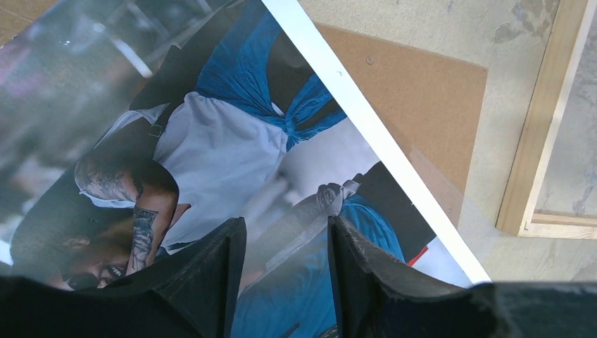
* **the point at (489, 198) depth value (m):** 0.265
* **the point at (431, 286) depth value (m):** 0.065
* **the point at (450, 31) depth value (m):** 0.209
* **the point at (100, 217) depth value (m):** 0.136
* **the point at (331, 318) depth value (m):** 0.208
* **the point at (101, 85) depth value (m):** 0.127
